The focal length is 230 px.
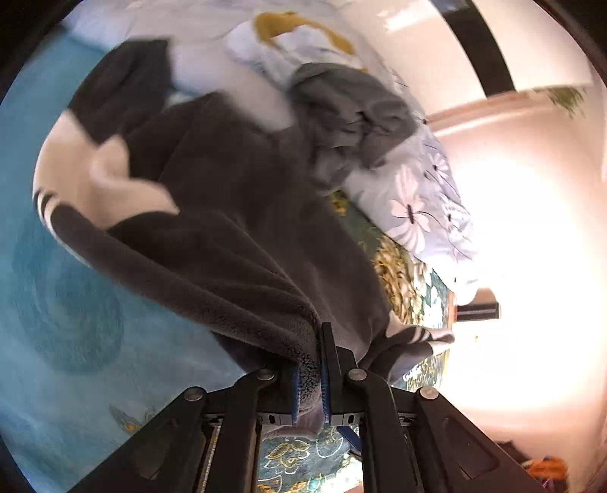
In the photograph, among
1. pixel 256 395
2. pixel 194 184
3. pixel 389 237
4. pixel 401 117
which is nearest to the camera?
pixel 256 395

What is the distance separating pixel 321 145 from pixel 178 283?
0.925 ft

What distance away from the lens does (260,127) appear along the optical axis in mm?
260

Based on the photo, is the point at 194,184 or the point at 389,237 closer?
the point at 194,184

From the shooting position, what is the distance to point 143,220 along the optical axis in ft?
0.427

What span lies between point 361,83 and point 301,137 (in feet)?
0.402

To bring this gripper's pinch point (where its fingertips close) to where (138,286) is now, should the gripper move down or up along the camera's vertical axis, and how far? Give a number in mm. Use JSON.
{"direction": "up", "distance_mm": 23}

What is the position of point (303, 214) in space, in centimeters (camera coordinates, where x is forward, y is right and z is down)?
(24.7, -0.2, -5.1)

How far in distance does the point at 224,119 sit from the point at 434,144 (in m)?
0.888

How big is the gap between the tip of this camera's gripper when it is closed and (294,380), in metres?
0.048

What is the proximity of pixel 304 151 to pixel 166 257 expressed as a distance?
24.6cm

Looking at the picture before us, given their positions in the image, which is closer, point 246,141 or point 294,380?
point 294,380

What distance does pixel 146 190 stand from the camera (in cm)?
13.6

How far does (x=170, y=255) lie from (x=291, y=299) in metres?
0.080

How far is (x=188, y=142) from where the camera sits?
0.617ft

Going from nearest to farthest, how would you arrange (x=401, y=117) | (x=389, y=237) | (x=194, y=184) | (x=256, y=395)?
(x=256, y=395) < (x=194, y=184) < (x=401, y=117) < (x=389, y=237)

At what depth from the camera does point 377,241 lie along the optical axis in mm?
414

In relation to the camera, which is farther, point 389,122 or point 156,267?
point 389,122

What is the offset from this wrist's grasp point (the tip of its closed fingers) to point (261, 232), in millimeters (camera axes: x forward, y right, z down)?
(88, -41, -63)

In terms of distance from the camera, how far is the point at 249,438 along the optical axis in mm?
50

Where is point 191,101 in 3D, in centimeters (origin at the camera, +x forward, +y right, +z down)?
(20.2, -13.4, -18.8)

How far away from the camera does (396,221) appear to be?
0.413m

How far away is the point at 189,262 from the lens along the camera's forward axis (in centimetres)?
12.9

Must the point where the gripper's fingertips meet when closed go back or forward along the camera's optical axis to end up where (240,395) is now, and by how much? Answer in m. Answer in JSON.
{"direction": "back", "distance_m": 0.061}

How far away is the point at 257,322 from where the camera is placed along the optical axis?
10.1cm

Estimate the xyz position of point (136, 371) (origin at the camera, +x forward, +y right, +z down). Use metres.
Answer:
(0.155, -0.155, 0.101)

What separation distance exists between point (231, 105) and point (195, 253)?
0.214 m
